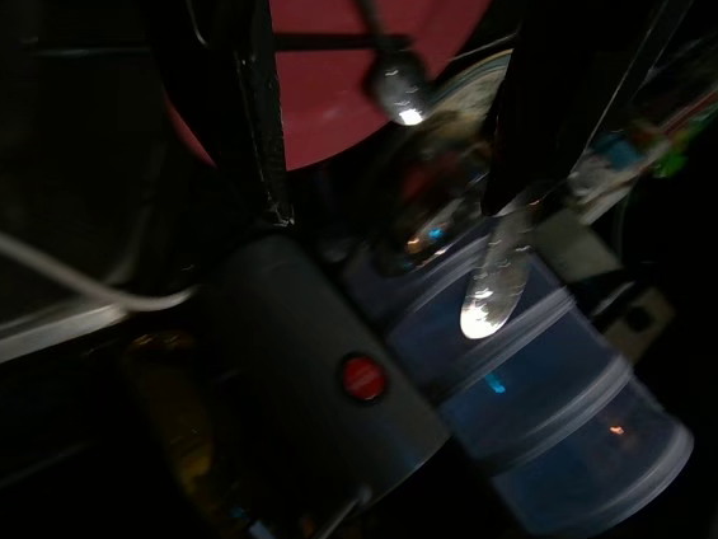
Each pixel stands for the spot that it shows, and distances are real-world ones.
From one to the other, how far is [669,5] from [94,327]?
47.0cm

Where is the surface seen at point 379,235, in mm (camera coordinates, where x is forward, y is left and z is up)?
(426, -16, 28)

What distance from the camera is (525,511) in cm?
55.3

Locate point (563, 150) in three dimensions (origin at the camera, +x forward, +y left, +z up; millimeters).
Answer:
(84, -33, 19)

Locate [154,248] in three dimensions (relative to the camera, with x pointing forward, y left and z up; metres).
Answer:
(0.404, 0.167, 0.017)

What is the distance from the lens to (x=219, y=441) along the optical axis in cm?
49.4

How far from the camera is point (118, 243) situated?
406 mm

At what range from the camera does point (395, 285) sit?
59.4 centimetres

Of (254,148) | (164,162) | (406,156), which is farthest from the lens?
(406,156)

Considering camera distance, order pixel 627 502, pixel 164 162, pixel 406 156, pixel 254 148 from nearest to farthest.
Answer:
1. pixel 254 148
2. pixel 164 162
3. pixel 406 156
4. pixel 627 502

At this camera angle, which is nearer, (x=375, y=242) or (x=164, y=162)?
(x=164, y=162)

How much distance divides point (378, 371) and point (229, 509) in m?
0.189

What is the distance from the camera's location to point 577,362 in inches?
22.51

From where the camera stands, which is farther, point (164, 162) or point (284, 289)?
point (284, 289)

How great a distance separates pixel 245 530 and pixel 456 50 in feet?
1.428

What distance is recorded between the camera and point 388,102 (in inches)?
14.12

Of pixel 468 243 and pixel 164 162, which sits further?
pixel 468 243

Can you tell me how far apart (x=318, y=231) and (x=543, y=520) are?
396mm

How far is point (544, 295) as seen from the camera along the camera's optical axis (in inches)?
23.65

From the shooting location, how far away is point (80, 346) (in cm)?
44.1

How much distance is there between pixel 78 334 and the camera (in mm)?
428

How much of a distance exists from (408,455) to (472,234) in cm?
26.0

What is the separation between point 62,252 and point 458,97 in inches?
13.89
